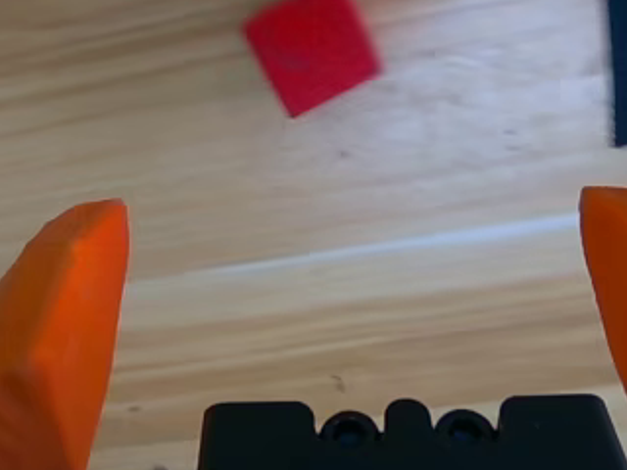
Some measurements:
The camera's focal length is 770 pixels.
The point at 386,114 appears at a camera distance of 327 mm.
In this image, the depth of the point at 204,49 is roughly 319 mm.
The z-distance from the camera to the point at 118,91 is 328 mm.
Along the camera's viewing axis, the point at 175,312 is 371 mm out.
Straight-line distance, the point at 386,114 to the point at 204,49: 82 mm.
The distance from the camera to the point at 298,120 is 329 mm.
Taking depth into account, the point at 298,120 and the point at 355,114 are 24 mm apart.
